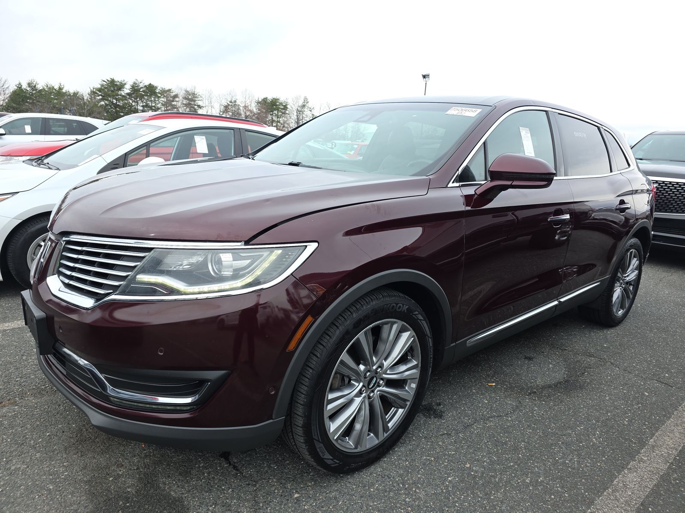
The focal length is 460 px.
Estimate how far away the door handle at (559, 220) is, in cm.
259.5
